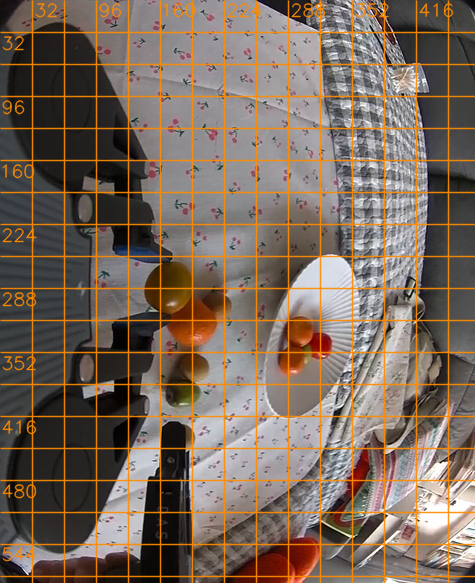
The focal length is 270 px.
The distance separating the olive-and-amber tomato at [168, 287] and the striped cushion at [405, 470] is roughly 32 inches.
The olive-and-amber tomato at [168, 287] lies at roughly 6 inches from the camera.
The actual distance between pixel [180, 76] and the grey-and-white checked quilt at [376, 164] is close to 12 inches.
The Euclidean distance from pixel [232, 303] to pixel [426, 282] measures 29 inches.
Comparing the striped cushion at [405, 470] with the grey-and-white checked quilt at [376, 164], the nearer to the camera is the grey-and-white checked quilt.
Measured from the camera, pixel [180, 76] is 7 inches away.
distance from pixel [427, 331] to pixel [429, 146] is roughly 23 inches
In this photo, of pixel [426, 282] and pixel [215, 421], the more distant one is pixel [426, 282].
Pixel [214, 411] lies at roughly 11 inches from the camera.
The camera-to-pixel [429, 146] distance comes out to 23 inches.
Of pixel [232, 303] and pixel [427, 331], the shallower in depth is pixel [232, 303].
